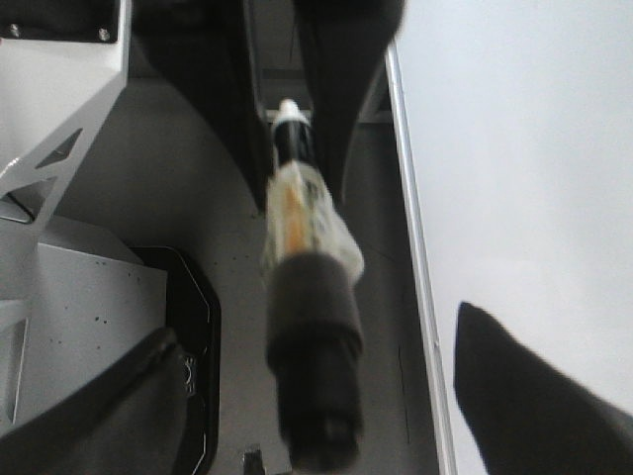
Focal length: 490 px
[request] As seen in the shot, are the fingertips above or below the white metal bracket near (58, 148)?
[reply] below
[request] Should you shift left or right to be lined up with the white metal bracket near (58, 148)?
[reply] left
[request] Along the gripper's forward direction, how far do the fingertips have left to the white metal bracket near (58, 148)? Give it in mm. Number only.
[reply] 341
